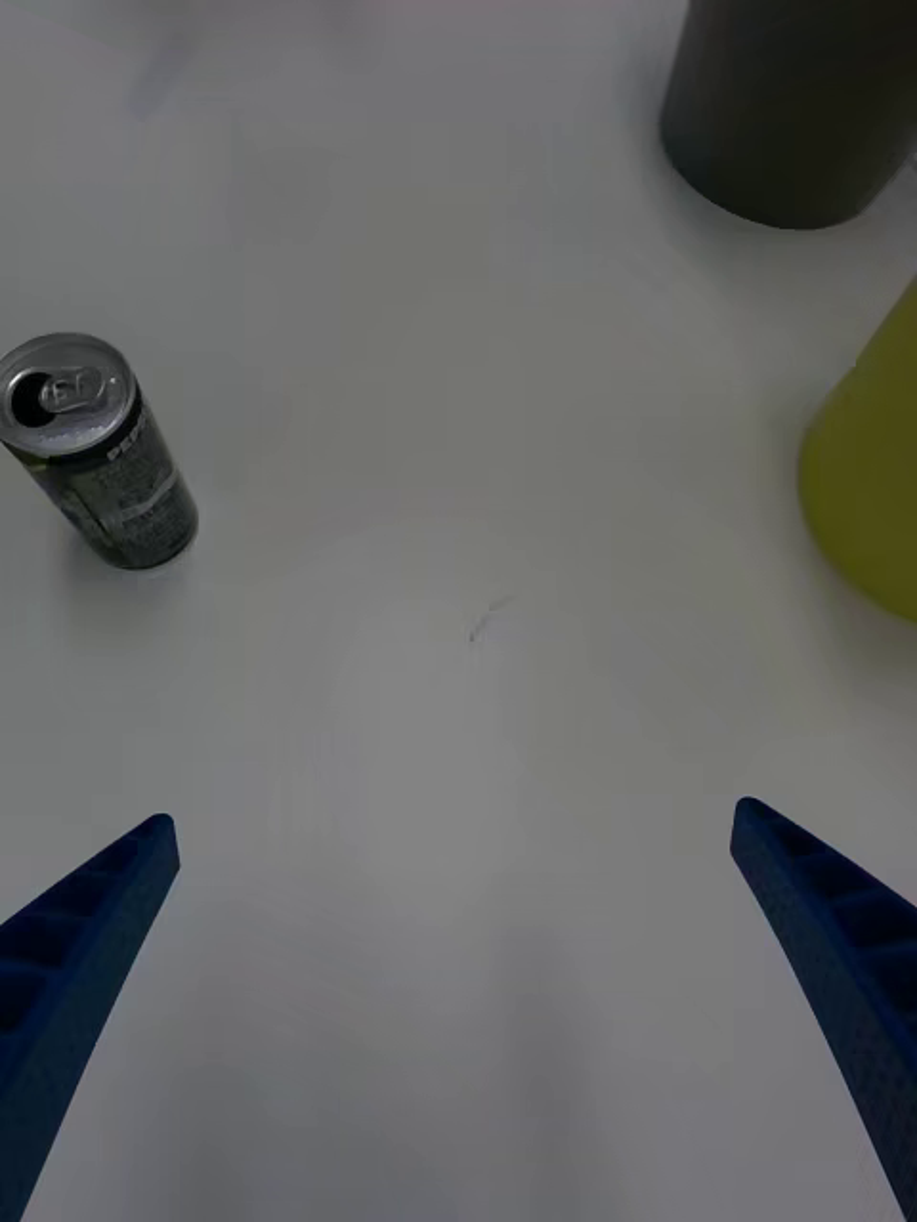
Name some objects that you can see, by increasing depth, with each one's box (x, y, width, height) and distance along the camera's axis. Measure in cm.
1. black soda can: [0, 334, 199, 235]; 26.0 cm
2. yellow cup: [799, 281, 118, 340]; 34.6 cm
3. dark gray cup: [661, 0, 256, 229]; 41.2 cm

